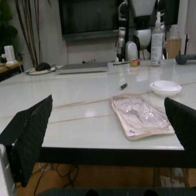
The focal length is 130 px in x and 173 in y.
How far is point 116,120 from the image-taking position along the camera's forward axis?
0.330m

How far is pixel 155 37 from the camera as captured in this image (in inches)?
28.49

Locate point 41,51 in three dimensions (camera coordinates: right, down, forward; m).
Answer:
(-1.130, -0.705, 2.619)

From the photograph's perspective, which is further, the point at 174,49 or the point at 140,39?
the point at 174,49

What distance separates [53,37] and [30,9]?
0.516 metres

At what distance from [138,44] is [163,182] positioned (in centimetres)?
77.0

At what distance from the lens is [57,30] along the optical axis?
2.494 metres

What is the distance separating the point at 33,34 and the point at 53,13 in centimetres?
46.9

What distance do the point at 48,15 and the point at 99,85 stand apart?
2.385m

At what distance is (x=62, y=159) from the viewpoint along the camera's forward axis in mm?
280

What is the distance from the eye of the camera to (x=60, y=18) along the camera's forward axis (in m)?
2.315

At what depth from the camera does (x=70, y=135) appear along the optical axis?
0.292m

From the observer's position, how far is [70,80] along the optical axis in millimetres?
654

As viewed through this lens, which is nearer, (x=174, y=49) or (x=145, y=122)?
(x=145, y=122)

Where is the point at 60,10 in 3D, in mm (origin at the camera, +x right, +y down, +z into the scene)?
(-661, -1148, 2284)

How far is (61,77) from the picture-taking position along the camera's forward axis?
27.81 inches

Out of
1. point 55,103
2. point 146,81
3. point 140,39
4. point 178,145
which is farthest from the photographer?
point 140,39

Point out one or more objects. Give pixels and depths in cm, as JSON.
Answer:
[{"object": "flat tray", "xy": [140, 116], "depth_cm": 32.2}]
